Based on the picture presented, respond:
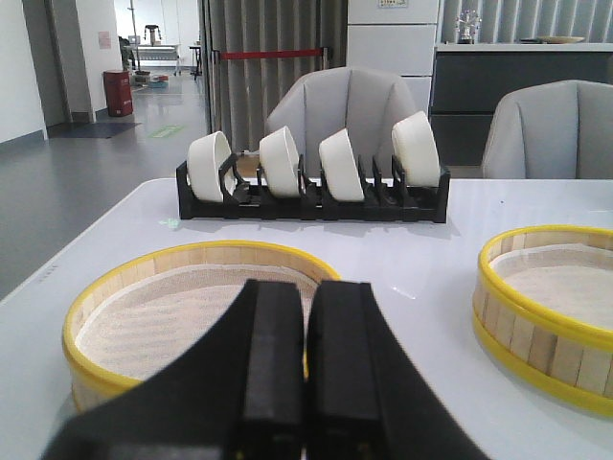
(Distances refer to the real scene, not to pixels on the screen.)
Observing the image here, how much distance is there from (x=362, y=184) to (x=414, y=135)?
0.119 m

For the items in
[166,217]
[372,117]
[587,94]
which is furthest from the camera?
[372,117]

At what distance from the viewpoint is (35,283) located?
0.540m

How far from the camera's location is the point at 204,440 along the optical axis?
63 mm

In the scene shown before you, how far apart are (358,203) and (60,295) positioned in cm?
41.3

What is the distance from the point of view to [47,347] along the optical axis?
43.0cm

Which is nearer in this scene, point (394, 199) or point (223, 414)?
point (223, 414)

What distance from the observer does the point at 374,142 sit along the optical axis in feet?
5.059

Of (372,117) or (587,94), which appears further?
(372,117)

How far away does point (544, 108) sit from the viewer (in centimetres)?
107.2

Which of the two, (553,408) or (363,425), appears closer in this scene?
(363,425)

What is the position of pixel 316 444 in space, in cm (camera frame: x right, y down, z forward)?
(0.1, 3.6, 7.3)

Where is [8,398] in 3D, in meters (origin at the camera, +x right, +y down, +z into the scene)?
(-0.233, 0.147, 0.367)

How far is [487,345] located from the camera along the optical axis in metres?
0.419

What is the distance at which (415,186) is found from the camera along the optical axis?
71.8 cm

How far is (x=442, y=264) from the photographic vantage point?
1.915 ft

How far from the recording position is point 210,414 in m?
0.068

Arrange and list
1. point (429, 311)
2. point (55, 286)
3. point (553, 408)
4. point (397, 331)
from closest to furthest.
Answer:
point (553, 408)
point (397, 331)
point (429, 311)
point (55, 286)

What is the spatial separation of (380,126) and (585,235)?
105.9cm

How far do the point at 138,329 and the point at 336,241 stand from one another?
30.3 cm

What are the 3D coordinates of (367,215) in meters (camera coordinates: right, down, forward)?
(0.091, 0.010, 0.708)

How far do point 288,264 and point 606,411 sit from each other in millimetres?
286

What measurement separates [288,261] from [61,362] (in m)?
0.219
